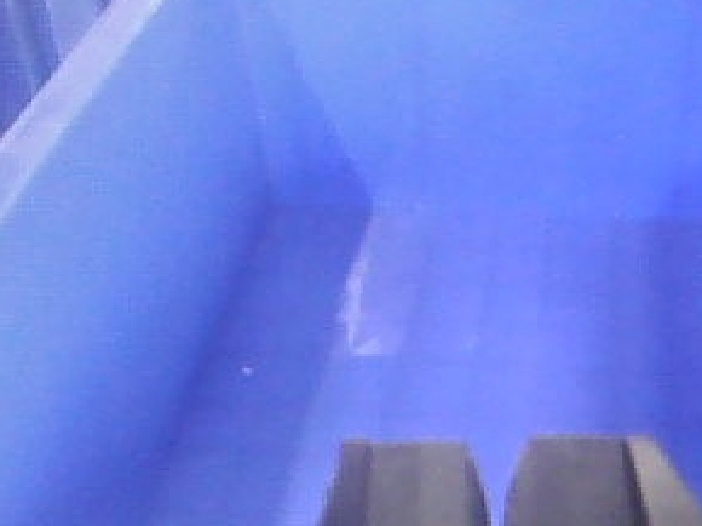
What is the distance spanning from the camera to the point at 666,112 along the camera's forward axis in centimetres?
59.4

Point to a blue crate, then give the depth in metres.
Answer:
(90, 456), 0.450 metres

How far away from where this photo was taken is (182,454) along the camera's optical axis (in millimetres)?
522

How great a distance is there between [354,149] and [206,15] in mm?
117

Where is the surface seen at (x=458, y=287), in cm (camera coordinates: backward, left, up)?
(-59.7, -5.4, -1.2)

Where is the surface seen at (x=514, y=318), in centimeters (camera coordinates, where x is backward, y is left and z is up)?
(-57.6, -7.9, -2.7)

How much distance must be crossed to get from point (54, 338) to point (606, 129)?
0.309 meters

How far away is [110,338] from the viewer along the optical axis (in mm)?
465

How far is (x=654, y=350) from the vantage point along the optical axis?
21.59 inches

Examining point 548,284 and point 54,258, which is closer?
point 54,258

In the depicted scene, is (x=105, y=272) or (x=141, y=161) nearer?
(x=105, y=272)

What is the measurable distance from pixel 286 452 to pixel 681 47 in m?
0.271

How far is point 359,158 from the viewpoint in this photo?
0.640 m

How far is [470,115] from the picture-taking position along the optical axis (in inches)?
24.25

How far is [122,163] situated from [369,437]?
153 millimetres

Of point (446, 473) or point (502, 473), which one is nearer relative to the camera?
point (446, 473)

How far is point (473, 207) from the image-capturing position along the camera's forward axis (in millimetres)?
645

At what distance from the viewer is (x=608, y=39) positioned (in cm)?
58.0
